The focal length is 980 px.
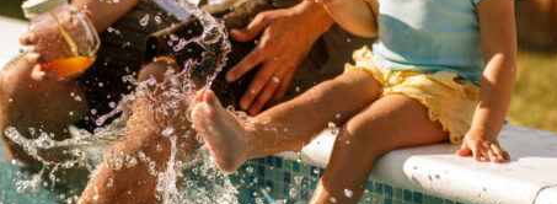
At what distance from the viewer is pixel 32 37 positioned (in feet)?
8.61

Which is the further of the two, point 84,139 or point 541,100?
point 541,100

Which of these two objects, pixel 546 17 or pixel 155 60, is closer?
pixel 155 60

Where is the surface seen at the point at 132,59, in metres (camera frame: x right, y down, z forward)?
(-0.43, -0.12, 2.84)

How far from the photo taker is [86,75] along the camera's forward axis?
9.21 ft

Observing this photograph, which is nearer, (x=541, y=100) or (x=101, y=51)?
(x=101, y=51)

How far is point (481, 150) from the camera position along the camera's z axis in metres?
2.22

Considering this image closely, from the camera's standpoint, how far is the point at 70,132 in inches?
113

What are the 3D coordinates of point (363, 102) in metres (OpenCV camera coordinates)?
(0.21, 0.00, 2.43)

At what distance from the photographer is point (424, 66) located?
245 cm

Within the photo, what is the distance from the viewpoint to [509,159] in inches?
88.8

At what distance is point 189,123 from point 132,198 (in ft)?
0.77

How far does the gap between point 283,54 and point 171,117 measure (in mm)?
400

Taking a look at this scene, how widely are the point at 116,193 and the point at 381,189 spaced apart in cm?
64

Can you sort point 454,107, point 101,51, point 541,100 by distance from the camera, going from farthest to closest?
1. point 541,100
2. point 101,51
3. point 454,107

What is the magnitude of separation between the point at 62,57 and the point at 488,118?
1.15 metres

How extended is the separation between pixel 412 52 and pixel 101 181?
2.76 feet

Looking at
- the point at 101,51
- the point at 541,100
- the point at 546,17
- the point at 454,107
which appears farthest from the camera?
the point at 546,17

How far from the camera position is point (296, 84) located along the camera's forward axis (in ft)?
9.03

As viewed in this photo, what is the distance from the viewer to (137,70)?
2843 mm

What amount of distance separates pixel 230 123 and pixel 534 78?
9.63 feet

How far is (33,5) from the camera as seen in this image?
2433 mm

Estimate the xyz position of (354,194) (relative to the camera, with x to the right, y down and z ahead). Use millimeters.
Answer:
(176, 214, 2264)
